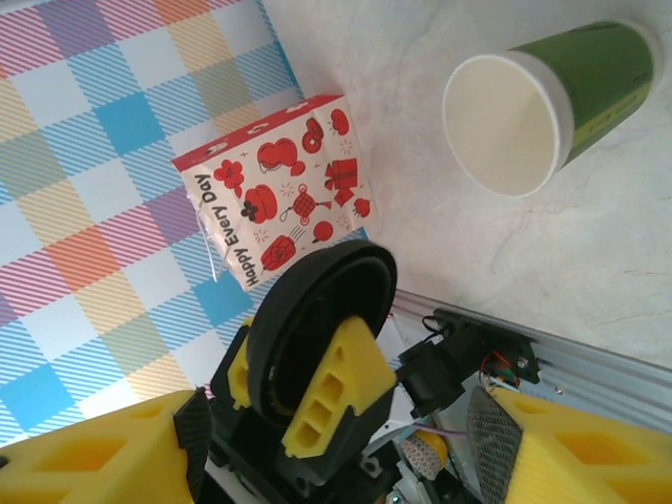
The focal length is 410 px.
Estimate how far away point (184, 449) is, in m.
0.080
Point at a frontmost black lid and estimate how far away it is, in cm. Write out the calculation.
Location: (343, 280)
Edges: (247, 387), (384, 249)
Span in pixels = sqrt((384 - 247)^2 + (387 - 249)^2) = 194 px
Physical span: about 7.6 cm
Distance from the camera = focal length * physical span / span in pixels = 410 * 7.6 / 194 = 16.1 cm
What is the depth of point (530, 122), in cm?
22.7
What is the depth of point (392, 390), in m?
0.190
